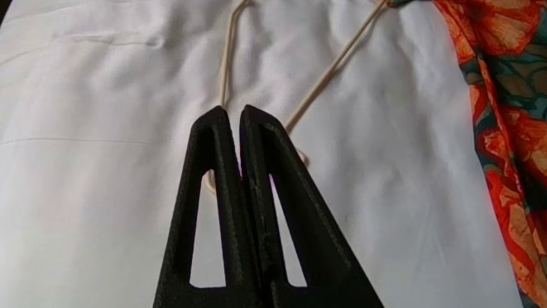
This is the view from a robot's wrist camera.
What's the depth to the point at (482, 65)? Use millimeters. Number only.
=> 445
What's the depth to the point at (414, 52)? Use millimeters. Number only.
=> 473
What's the depth to the point at (282, 5)? Use millimeters. Number only.
=> 491
What's the depth to the point at (400, 72)? Use millimeters. Number only.
=> 454
